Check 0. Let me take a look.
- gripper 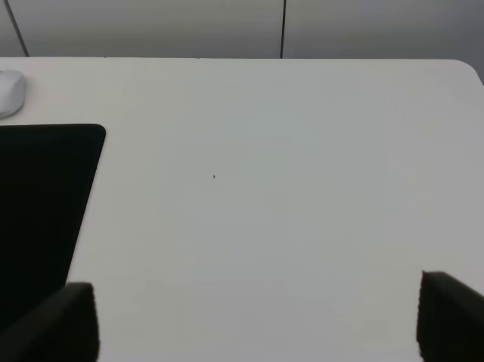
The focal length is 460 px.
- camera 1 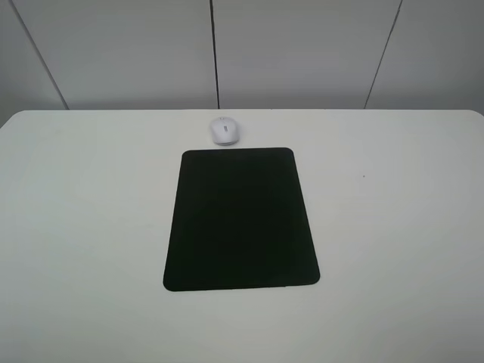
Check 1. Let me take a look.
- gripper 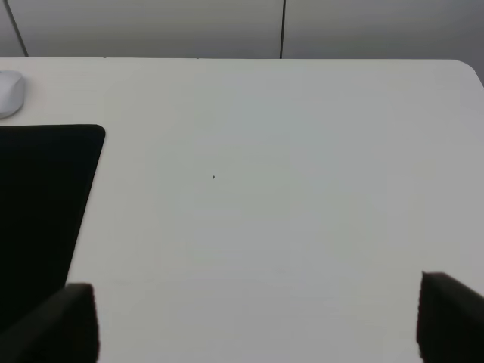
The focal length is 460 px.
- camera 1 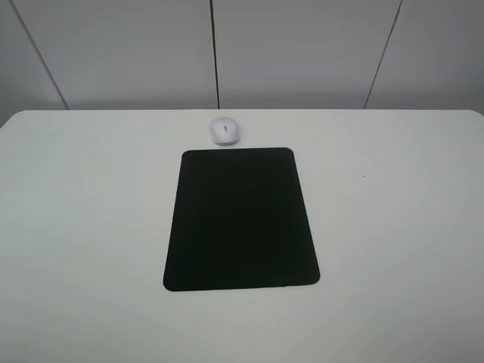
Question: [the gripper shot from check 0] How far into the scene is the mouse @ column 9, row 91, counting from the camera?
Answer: 56.2 centimeters.

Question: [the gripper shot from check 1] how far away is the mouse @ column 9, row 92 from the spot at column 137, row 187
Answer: 22.0 centimeters.

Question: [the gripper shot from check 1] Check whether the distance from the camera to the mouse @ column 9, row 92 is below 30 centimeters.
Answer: No.

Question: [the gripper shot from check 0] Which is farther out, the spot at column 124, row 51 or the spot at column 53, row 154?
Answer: The spot at column 124, row 51.

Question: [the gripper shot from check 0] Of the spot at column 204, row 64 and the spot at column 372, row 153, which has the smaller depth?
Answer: The spot at column 372, row 153.

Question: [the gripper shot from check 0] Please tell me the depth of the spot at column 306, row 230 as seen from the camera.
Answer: 45.1 centimeters.

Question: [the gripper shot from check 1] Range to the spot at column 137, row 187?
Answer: 48.5 centimeters.

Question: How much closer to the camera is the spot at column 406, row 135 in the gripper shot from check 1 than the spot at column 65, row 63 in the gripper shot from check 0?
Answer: 8.8 centimeters.

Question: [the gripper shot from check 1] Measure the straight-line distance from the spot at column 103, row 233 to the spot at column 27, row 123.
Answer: 20.2 centimeters.

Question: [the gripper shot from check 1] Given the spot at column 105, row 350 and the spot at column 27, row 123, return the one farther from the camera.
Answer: The spot at column 27, row 123.

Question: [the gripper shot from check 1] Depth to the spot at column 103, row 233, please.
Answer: 44.5 centimeters.

